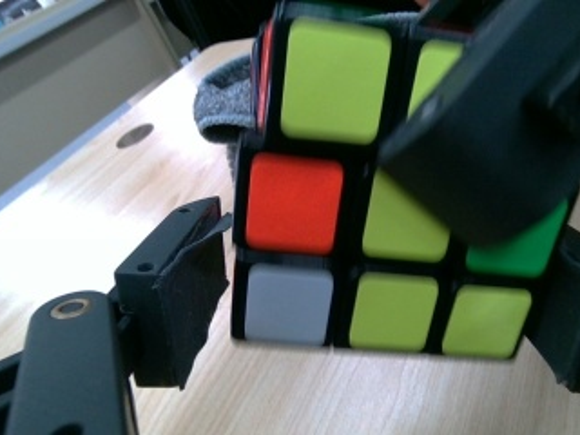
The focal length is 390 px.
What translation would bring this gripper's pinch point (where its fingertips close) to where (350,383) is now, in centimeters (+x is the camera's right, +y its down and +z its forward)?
(1.0, 6.8, 6.3)

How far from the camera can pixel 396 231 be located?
70 millimetres

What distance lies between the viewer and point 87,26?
4.875 feet

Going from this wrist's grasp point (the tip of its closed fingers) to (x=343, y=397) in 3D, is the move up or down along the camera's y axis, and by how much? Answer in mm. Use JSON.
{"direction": "down", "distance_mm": 73}

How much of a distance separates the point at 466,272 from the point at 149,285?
0.06 meters

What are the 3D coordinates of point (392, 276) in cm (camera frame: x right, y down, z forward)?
(1.9, 1.1, 7.2)

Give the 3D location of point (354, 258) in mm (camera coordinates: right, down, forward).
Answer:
(12, 8, 72)

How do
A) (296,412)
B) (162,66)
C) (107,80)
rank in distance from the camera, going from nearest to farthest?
(296,412) → (107,80) → (162,66)

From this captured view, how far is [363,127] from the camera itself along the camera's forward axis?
0.212 ft

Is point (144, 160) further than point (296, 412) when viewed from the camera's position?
Yes

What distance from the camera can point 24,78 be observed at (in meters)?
1.37

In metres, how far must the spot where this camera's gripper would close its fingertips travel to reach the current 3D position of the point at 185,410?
0.14

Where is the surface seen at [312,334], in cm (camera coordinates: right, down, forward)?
(0.5, 2.4, 8.2)

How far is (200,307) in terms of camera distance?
8.5cm

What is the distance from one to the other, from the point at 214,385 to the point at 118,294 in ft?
0.47

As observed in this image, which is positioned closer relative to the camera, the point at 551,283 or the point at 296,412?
the point at 551,283

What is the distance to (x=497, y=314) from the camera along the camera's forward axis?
0.07 metres

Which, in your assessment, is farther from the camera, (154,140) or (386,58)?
(154,140)

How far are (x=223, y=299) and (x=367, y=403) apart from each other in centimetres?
10.6

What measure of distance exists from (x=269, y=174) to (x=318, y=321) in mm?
30

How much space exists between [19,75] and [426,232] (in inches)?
65.32

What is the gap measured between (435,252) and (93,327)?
5.9 centimetres

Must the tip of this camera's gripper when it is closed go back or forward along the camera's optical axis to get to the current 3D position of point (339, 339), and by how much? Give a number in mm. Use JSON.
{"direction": "back", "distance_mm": 35}

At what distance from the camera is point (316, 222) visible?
70 millimetres

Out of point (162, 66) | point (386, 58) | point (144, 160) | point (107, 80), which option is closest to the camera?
point (386, 58)

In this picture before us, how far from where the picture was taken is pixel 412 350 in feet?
0.25

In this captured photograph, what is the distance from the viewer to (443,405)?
0.507 ft
